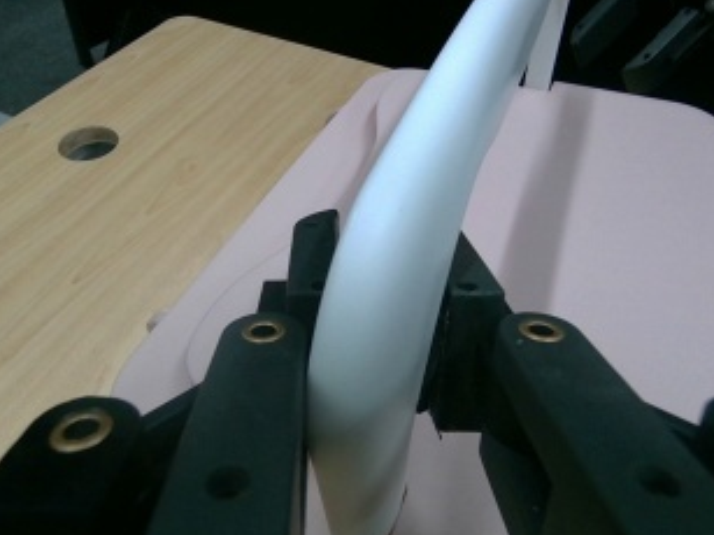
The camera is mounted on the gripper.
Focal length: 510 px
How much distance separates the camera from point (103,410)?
Point (103,410) sits about 63 mm away.
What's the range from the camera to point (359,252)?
79 mm.
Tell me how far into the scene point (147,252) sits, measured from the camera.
The depth is 353 mm.
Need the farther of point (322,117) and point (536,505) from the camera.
It would be point (322,117).
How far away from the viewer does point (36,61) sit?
Maybe 1749 mm.
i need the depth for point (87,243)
Roughly 356 mm from the viewpoint.
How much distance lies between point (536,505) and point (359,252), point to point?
About 44 mm, straight-line.
